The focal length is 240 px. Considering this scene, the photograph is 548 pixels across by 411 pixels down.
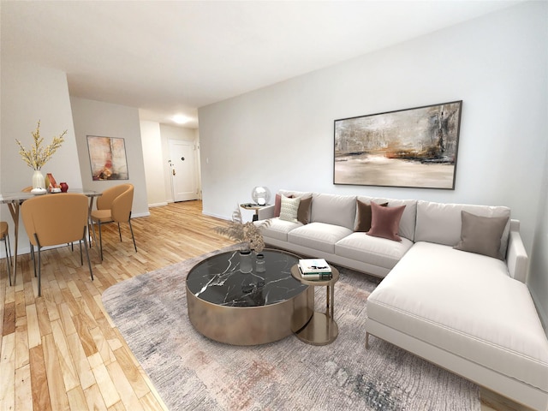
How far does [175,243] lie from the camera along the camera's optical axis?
3926 mm

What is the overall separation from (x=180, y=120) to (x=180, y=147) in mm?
1322

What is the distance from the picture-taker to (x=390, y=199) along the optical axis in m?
2.84

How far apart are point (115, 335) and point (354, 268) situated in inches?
88.0

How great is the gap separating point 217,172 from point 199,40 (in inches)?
123

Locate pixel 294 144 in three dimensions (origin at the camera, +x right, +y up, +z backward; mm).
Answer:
(341, 1038, -4000)

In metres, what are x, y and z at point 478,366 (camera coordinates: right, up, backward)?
(1.06, -0.83, -1.22)

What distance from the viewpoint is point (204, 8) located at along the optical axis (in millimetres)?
2176

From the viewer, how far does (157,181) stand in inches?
296

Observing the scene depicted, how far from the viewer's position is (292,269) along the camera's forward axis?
182 cm

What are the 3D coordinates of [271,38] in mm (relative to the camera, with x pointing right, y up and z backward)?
(-34, 1902, -2682)

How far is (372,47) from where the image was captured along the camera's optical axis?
9.57 feet

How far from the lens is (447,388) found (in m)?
1.34

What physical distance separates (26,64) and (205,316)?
171 inches

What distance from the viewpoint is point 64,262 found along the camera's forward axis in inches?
124

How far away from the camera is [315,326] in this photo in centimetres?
186

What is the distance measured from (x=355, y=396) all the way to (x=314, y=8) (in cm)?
302

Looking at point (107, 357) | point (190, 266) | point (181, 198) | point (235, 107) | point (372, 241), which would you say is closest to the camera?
point (107, 357)

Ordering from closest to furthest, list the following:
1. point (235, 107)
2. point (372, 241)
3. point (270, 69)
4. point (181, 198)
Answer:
point (372, 241) → point (270, 69) → point (235, 107) → point (181, 198)

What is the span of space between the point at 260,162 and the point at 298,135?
0.99 meters

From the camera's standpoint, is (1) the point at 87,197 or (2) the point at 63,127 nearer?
(1) the point at 87,197

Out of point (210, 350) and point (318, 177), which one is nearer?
point (210, 350)

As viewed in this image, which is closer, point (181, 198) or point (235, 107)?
point (235, 107)
